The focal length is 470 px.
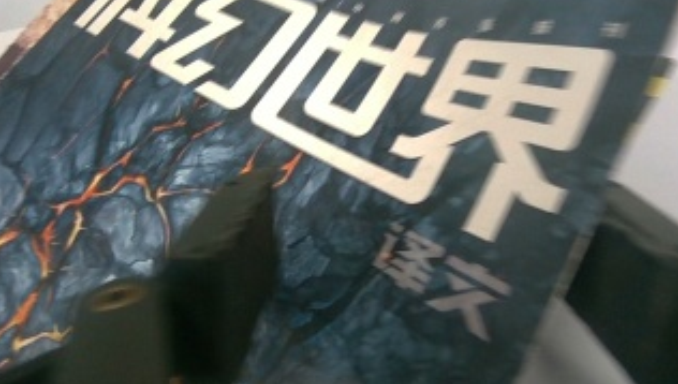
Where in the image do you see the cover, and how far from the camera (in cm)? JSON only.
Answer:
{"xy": [297, 131], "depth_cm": 12.5}

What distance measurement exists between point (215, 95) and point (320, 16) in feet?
0.13

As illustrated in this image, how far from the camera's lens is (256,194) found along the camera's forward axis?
0.290 ft

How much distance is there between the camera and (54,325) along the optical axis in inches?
4.24

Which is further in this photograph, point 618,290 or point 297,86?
point 297,86

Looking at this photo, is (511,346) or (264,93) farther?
(264,93)

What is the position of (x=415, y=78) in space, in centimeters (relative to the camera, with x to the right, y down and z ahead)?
(2.0, -3.0, 12.0)

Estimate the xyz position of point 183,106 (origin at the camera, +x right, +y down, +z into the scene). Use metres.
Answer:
(-0.045, -0.025, 0.140)

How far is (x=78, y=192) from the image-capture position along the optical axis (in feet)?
0.45

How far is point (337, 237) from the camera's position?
4.27 inches

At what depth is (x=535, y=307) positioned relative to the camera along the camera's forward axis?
0.08 m

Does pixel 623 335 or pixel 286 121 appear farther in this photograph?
pixel 286 121

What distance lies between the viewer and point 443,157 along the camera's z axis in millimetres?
102

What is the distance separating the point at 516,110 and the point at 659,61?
0.087 feet

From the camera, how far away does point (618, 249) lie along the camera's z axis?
69 mm

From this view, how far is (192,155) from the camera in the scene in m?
0.13

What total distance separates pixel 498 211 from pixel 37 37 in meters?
0.17

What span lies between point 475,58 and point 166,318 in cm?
8.0
